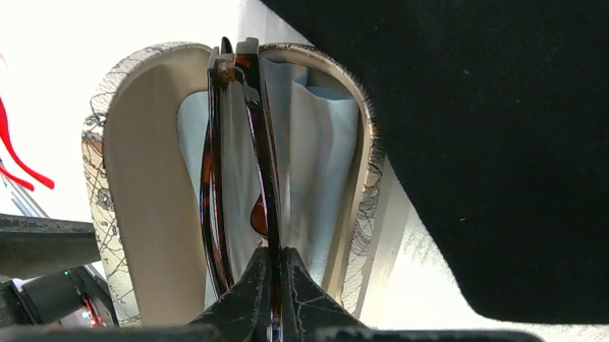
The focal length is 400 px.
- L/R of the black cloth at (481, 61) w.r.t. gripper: Right
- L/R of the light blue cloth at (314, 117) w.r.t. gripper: Right
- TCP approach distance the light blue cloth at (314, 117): 2.7 centimetres
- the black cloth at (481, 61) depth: 8.2 centimetres
